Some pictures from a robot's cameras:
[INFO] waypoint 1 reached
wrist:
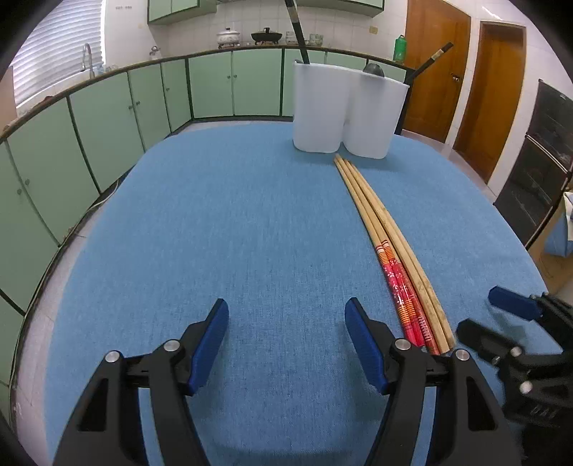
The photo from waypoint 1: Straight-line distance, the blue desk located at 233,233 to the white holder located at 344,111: 20.4 centimeters.
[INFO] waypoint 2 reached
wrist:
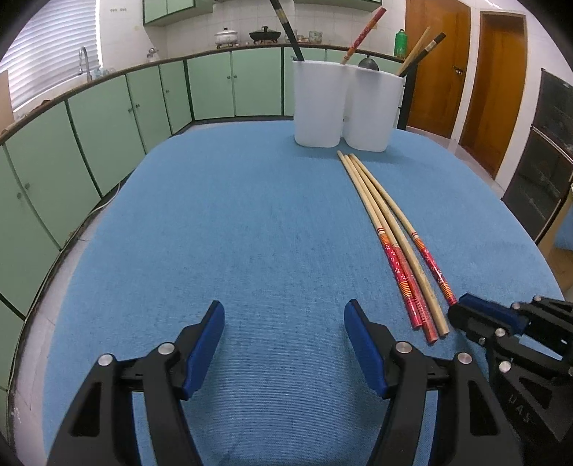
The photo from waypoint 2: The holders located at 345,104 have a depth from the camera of 25.5 centimeters.
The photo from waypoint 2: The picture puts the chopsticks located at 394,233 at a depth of 17.5 centimeters.
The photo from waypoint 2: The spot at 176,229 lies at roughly 17.8 centimeters from the camera.
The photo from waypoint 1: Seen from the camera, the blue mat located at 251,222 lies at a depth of 18.0 centimeters.
